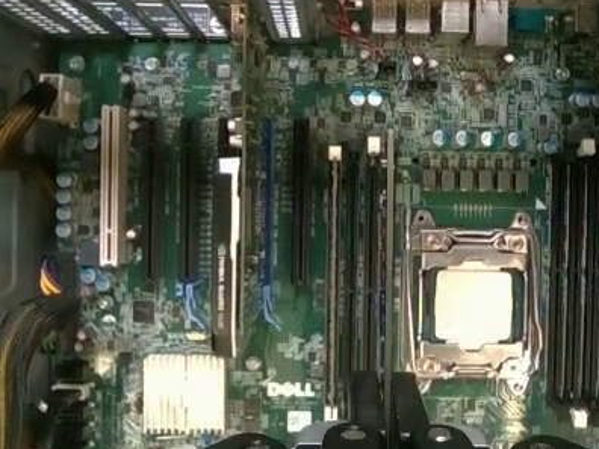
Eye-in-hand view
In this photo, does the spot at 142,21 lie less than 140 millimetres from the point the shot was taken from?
no

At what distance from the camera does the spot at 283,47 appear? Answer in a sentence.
Looking through the camera, the spot at 283,47 is about 330 millimetres away.

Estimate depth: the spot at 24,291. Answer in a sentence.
The depth of the spot at 24,291 is 321 millimetres.

